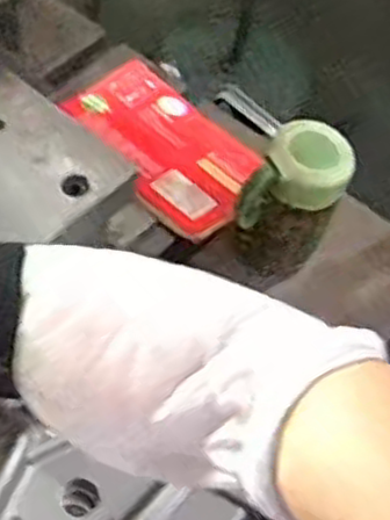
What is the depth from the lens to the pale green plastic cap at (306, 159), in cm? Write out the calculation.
Edges: (311, 120), (311, 211)
True size across the line of sight: about 7.1 cm
Size in pixels = 211 - 120 = 91 px
Focal length: about 850 px
Distance from the camera = focal length * true size / size in pixels = 850 * 7.1 / 91 = 66.3 cm
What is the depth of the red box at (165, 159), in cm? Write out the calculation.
Edges: (97, 81), (233, 217)
True size across the line of sight: about 17.9 cm
Size in pixels = sqrt((233 - 97)^2 + (217 - 81)^2) = 192 px
Distance from the camera = focal length * true size / size in pixels = 850 * 17.9 / 192 = 79.2 cm
